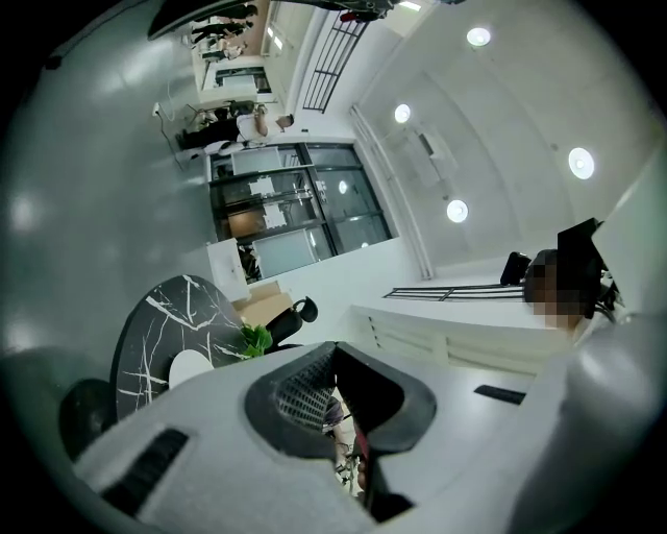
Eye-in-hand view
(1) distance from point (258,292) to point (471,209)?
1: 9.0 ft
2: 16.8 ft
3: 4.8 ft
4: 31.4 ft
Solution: 2
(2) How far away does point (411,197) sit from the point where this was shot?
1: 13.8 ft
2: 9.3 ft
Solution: 1
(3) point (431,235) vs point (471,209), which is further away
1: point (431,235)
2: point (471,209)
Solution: 1
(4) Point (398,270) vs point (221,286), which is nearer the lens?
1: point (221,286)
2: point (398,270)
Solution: 1
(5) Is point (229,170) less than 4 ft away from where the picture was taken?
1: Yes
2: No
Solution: 2
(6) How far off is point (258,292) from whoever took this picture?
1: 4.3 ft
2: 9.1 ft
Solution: 2
